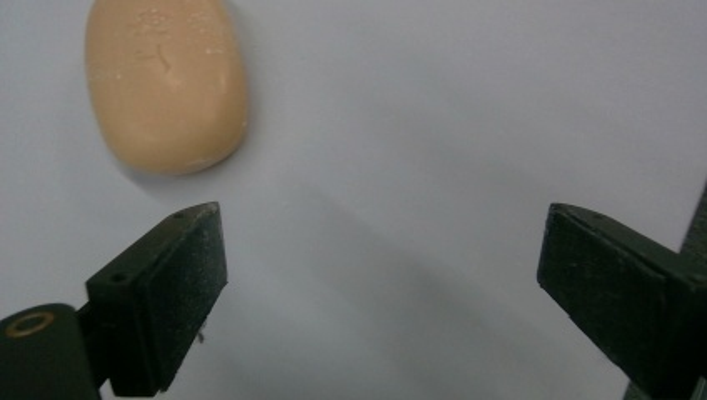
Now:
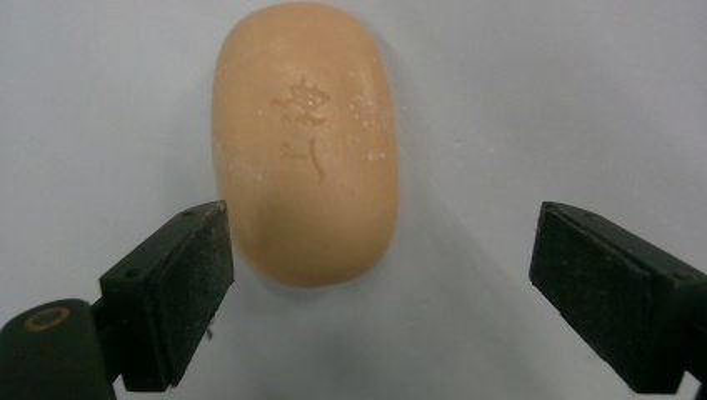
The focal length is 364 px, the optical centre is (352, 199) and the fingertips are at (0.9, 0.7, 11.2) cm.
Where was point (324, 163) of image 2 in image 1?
[169, 58]
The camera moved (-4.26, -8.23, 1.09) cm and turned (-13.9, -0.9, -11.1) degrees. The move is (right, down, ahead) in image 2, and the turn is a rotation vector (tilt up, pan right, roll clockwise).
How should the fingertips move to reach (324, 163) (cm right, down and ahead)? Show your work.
Same point in image 1: (169, 58)
Lens distortion: small
Without the rotation = (169, 58) rotated by (13.9, 0.9, 11.1) degrees = (193, -94)
Disparity in y = -94 - 163 = -257 px
Pixels from centre = -94 - 199 = -293 px
Depth = (focal length · move down - pixels from centre · move ahead) / disparity = (364 · (-8.23) - (-293) · 1.09) / (-257) = (-2995.72 - (-319.37)) / (-257) = -2676.35 / (-257) = 10.4 cm
Right of the camera = (x - centre x) · depth / focal length = (324 - 352) · 10.4 / 364 = -0.8 cm
Down from the camera = (y - centre y) · depth / focal length = (163 - 199) · 10.4 / 364 = -1.0 cm
From the fingertips = (right, down, depth) - fingertips = (-0.8, -1.0, 10.4) - (0.9, 0.7, 11.2) = (-1.7, -1.7, -0.8) cm
Would closing now pinch that exact spot? no
